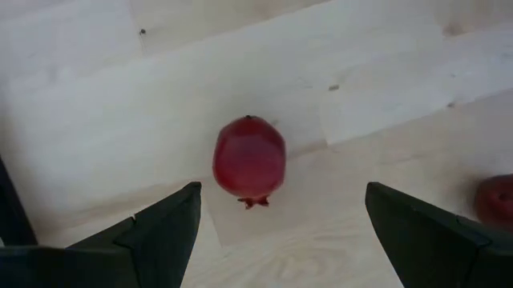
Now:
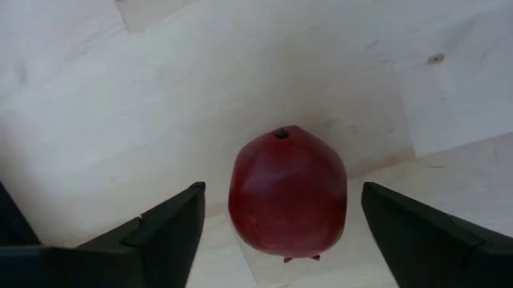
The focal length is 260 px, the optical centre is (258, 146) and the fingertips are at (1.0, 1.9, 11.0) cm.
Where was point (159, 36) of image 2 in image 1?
[165, 60]
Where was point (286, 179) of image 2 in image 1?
[252, 143]
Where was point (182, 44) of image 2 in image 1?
[180, 67]
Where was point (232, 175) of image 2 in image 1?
[217, 142]
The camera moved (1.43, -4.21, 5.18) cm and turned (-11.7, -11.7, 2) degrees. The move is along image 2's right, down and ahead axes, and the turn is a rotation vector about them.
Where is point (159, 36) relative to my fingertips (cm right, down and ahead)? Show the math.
In image 1: (165, 60)
Lens distortion: small
Without the rotation = (165, 60) rotated by (11.7, 11.7, -2) degrees = (212, 5)
Shift in x = 212 - 159 = 53 px
Pixels from centre = 212 - 258 = -46 px
Depth = (focal length * move right - pixels from centre * move ahead) / shift = (260 * 1.43 - (-46) * 5.18) / 53 = (371.8 - (-238.28)) / 53 = 610.08 / 53 = 11.5 cm
Right of the camera = (x - centre x) * depth / focal length = (159 - 258) * 11.5 / 260 = -4.4 cm
Down from the camera = (y - centre y) * depth / focal length = (36 - 146) * 11.5 / 260 = -4.9 cm
Offset = (right, down, depth) - fingertips = (-4.4, -4.9, 11.5) - (1.0, 1.9, 11.0) = (-5.4, -6.8, 0.5) cm
Between the fingers? no
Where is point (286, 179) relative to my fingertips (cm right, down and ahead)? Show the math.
In image 1: (252, 143)
Lens distortion: small
Without the rotation = (252, 143) rotated by (11.7, 11.7, -2) degrees = (305, 88)
Shift in y = 88 - 179 = -91 px
Pixels from centre = 88 - 146 = -58 px
Depth = (focal length * move down - pixels from centre * move ahead) / shift = (260 * (-4.21) - (-58) * 5.18) / (-91) = (-1094.6 - (-300.44)) / (-91) = -794.16 / (-91) = 8.7 cm
Right of the camera = (x - centre x) * depth / focal length = (286 - 258) * 8.7 / 260 = 0.9 cm
Down from the camera = (y - centre y) * depth / focal length = (179 - 146) * 8.7 / 260 = 1.1 cm
Offset = (right, down, depth) - fingertips = (0.9, 1.1, 8.7) - (1.0, 1.9, 11.0) = (-0.1, -0.8, -2.3) cm
Between the fingers? maybe
